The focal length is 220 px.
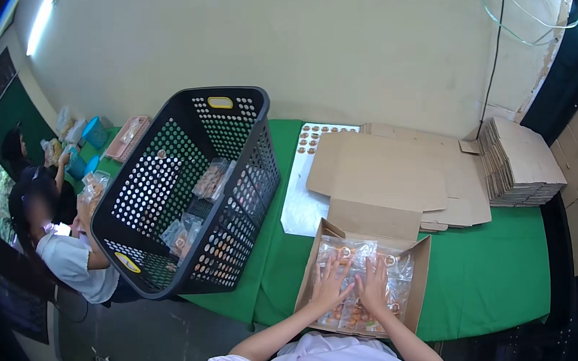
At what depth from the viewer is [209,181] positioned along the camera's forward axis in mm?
799

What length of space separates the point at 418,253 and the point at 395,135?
1.556 feet

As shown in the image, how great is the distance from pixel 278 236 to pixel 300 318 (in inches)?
11.77

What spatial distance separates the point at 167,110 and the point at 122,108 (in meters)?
1.087

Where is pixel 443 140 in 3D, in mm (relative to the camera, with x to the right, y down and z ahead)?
(639, -163, 751)

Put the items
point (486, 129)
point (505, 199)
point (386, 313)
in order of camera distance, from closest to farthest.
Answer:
point (386, 313), point (505, 199), point (486, 129)

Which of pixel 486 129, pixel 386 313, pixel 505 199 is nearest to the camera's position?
pixel 386 313

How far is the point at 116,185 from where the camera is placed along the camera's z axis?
0.551m

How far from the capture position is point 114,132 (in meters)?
1.345

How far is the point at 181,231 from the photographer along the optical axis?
75.5 centimetres

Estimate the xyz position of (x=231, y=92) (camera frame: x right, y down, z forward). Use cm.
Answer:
(-17.1, -25.0, 59.2)

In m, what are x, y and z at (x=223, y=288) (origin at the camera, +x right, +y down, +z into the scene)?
(-0.210, 0.334, 0.614)

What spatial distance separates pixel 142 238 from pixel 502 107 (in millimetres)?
1424

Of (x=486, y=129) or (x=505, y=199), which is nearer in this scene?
(x=505, y=199)

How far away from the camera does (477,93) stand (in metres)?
0.546

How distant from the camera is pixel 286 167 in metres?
0.839

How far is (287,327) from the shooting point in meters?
0.430

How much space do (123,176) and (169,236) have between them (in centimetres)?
28.1

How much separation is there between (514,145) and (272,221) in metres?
1.809

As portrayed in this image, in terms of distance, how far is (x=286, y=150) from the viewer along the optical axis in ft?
2.894

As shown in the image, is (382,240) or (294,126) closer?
(382,240)

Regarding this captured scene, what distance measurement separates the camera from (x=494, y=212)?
1.872ft
